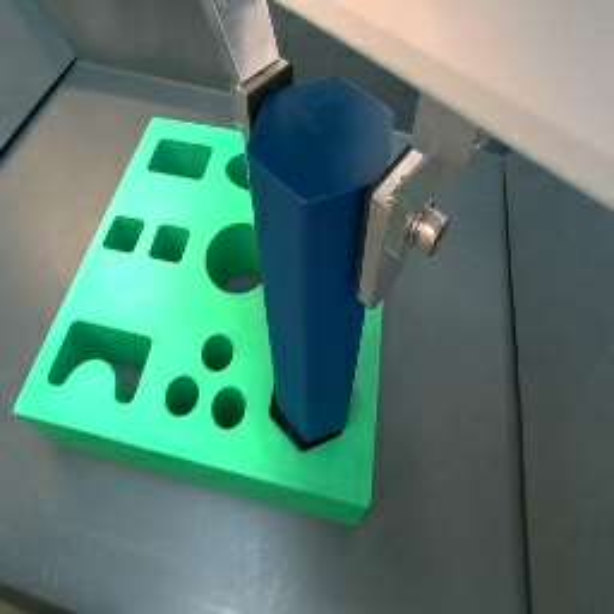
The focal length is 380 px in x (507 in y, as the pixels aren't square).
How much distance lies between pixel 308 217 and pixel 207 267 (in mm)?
194

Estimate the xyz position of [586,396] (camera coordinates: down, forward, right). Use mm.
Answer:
(46, 254, 196)

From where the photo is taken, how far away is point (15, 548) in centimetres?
24.7

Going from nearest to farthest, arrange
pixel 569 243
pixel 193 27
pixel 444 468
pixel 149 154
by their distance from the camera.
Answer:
pixel 444 468 → pixel 569 243 → pixel 149 154 → pixel 193 27

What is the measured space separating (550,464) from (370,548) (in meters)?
0.132

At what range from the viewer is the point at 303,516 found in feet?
0.847

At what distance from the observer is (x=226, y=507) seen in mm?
260

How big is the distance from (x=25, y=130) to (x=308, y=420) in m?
0.431

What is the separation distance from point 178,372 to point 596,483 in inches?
10.67

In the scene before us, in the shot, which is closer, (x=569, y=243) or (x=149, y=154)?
(x=569, y=243)

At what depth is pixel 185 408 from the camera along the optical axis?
267mm

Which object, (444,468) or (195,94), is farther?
(195,94)

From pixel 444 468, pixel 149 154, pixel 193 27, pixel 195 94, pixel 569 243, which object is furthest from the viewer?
pixel 195 94

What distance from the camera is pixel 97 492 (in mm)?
262

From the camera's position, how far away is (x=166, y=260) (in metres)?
0.317

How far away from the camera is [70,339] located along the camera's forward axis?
262 mm

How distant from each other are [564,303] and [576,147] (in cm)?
28.0

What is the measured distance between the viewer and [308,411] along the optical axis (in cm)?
19.2

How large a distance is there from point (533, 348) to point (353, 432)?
17.0cm

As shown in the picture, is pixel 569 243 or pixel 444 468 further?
pixel 569 243

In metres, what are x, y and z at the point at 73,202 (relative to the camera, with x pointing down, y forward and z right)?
(-0.079, 0.375, -0.229)

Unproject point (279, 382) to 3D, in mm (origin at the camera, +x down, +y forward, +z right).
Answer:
(31, 202, -11)

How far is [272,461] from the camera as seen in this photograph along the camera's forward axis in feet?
0.737
